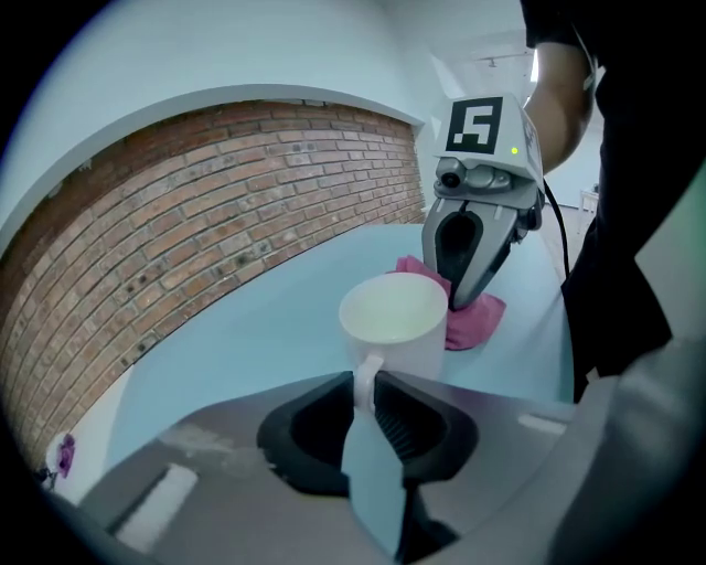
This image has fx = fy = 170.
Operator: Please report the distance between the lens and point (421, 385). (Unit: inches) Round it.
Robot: Roughly 3 in
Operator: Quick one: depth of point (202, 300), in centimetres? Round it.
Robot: Roughly 45 cm
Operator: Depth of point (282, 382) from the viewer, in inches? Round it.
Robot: Roughly 7 in
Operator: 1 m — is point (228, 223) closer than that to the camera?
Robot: Yes
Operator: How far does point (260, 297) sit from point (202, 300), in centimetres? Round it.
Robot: Roughly 27 cm
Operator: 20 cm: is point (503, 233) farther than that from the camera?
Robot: No
